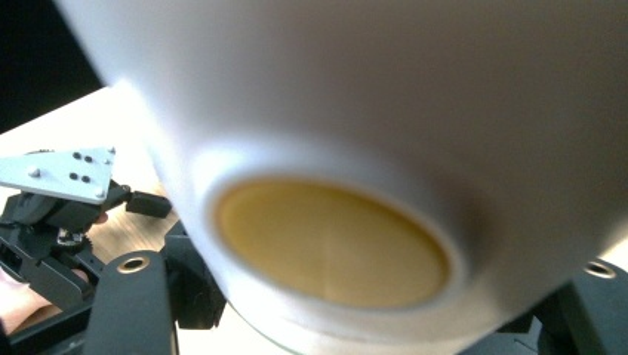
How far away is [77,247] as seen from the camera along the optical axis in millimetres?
227

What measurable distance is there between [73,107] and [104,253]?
0.257 metres

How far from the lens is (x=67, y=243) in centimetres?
22.2

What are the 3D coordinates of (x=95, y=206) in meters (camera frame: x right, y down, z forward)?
(-0.150, 0.020, 0.220)

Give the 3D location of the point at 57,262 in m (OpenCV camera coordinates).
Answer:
(-0.174, 0.058, 0.217)

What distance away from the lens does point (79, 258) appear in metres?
0.225

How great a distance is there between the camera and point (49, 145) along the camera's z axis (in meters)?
0.345

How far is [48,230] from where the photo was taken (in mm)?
220

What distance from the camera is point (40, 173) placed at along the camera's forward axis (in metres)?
0.182

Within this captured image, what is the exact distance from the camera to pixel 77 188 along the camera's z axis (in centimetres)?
19.1

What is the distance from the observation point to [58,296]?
220 mm

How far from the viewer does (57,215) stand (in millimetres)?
213

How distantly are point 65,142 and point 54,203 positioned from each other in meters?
0.198

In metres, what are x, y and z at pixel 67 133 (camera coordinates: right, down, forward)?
(-0.283, -0.050, 0.367)
